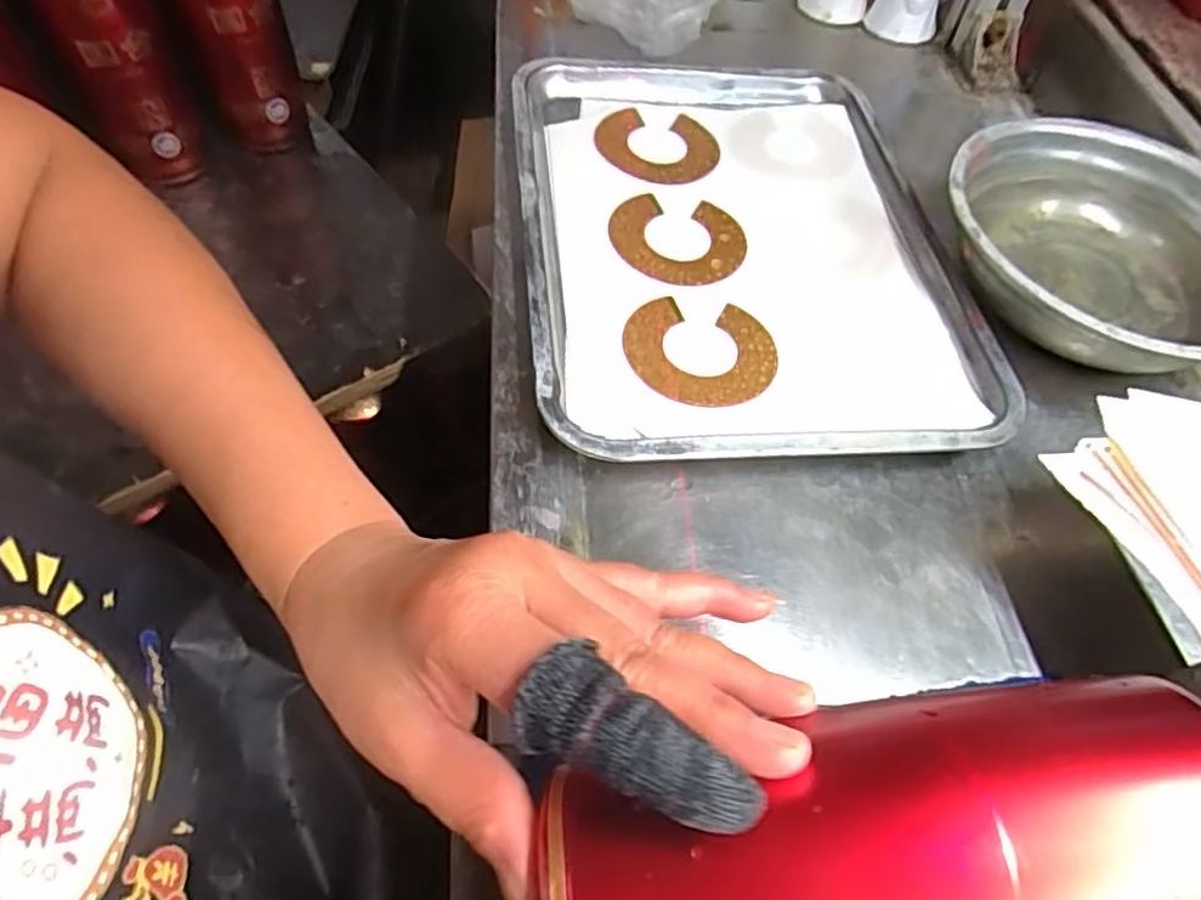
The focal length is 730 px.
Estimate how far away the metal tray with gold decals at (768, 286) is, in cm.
44.4
